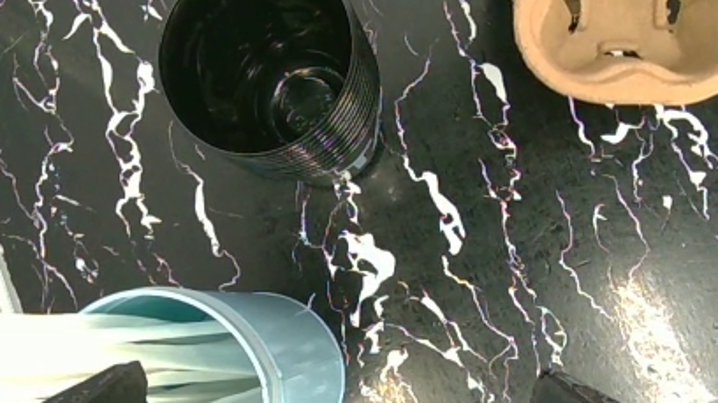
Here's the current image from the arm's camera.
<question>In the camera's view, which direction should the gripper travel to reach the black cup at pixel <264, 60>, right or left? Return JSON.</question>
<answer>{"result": "left"}</answer>
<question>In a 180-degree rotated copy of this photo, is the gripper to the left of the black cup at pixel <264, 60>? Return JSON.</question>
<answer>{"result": "yes"}</answer>
